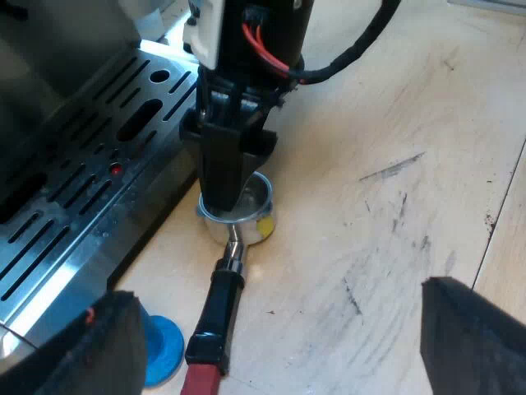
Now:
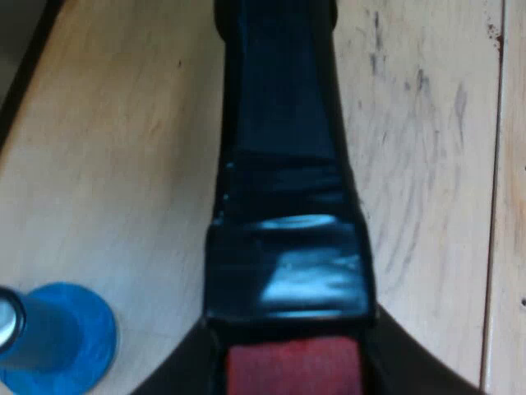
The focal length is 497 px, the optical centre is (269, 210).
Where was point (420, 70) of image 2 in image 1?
[426, 236]
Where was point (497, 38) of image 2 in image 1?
[491, 224]
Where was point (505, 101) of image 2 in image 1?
[485, 268]
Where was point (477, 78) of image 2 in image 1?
[467, 249]
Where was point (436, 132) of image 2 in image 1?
[426, 278]
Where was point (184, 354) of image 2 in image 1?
on the gripper
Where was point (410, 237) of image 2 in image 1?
[388, 344]
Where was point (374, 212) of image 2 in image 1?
[367, 322]
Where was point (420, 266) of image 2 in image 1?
[389, 365]
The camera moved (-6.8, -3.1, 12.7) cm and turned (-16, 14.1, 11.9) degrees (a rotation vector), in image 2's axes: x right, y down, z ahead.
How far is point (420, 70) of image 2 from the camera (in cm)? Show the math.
Same point in image 1: (426, 236)
Lens distortion: small
Corrected for the turn = (426, 236) rotated by (16, -14.1, -11.9) degrees = (289, 77)
Parallax in x = 289 - 420 = -131 px
Pixels from centre = 289 - 269 = 20 px
Depth = (focal length * move right - pixels from centre * move ahead) / parallax = (497 * (-6.8) - 20 * 12.7) / (-131) = (-3379.6 - 254) / (-131) = -3633.6 / (-131) = 27.7 cm
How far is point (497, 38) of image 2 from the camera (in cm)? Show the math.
Same point in image 1: (491, 224)
Lens distortion: small
Corrected for the turn = (491, 224) rotated by (16, -14.1, -11.9) degrees = (347, 54)
Parallax in x = 347 - 497 = -150 px
Pixels from centre = 347 - 269 = 78 px
Depth = (focal length * move right - pixels from centre * move ahead) / parallax = (497 * (-6.8) - 78 * 12.7) / (-150) = (-3379.6 - 990.6) / (-150) = -4370.2 / (-150) = 29.1 cm
